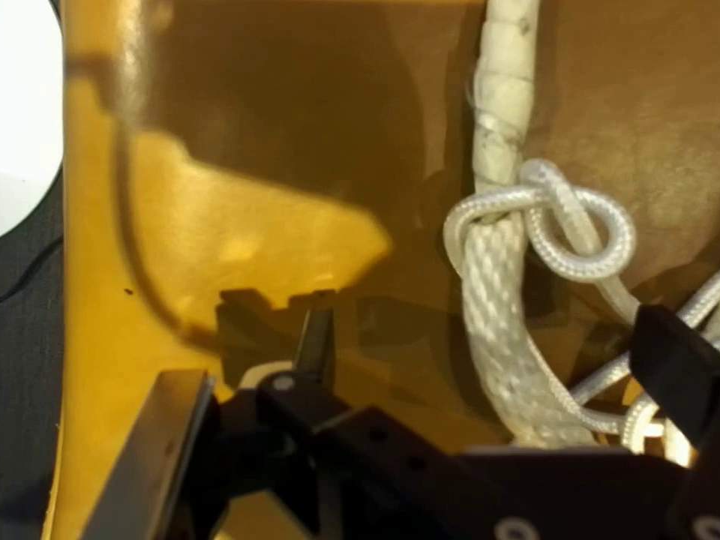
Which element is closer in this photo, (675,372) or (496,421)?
(675,372)

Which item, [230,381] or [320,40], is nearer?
[320,40]

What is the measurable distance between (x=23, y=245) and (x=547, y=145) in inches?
40.62

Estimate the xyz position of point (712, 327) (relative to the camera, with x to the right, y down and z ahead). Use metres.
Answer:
(0.112, 0.018, 0.170)

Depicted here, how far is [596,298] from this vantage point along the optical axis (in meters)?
0.17

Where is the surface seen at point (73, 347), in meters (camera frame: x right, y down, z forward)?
(-0.094, 0.026, 0.187)

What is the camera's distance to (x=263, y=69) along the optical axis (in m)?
0.16

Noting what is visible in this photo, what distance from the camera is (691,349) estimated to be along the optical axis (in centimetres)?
12.5

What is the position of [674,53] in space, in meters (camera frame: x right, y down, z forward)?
(0.090, -0.062, 0.153)

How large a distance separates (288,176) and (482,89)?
6.2 cm

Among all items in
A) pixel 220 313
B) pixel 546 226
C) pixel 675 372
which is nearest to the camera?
pixel 675 372

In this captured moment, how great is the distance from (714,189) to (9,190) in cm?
101.2

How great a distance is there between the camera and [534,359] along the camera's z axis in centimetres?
16.3

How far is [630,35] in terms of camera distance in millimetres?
153

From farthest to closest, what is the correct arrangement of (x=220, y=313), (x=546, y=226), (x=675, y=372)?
(x=220, y=313) > (x=546, y=226) > (x=675, y=372)

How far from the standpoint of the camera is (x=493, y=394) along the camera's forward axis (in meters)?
0.17

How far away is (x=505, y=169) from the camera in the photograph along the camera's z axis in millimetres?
153

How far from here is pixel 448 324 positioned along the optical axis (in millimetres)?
175

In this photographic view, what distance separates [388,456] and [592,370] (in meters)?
0.12

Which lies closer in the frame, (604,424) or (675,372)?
(675,372)

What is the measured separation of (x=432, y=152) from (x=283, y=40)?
53mm

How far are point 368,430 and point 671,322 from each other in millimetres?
92

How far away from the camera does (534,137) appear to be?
0.16 meters
